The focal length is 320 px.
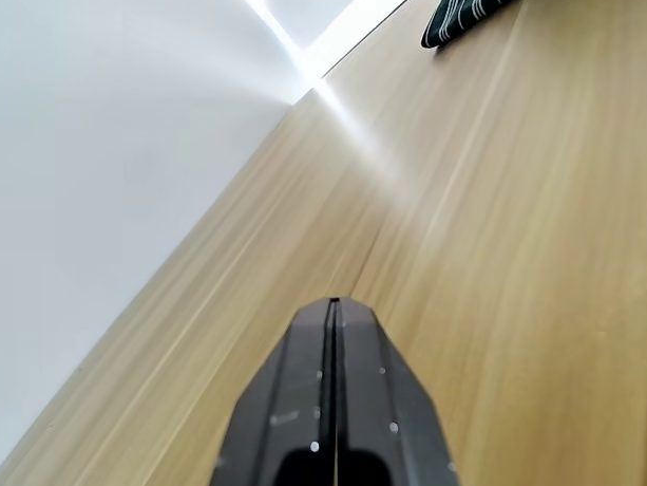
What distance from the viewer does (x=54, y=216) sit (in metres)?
0.588

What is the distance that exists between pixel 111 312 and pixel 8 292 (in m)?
0.152

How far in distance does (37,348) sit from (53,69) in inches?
19.59

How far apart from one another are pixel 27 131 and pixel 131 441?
1.932ft

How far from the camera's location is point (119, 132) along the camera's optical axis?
0.663 metres

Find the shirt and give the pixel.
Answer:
(462, 10)

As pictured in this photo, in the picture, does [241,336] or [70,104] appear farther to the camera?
[70,104]

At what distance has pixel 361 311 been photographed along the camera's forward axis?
0.082 m

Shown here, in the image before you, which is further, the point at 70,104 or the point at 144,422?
the point at 70,104

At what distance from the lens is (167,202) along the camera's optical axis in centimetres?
70.3

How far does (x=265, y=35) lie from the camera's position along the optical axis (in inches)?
34.99

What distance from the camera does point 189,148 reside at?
74.2 centimetres

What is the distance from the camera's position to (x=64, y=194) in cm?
60.0

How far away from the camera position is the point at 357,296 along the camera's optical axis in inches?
7.84

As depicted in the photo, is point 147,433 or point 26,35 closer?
point 147,433

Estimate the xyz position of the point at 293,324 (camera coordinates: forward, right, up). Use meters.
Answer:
(0.076, -0.007, -0.020)

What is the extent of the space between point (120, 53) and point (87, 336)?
55.7cm

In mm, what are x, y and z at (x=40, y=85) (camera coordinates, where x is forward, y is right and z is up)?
(594, -500, 278)
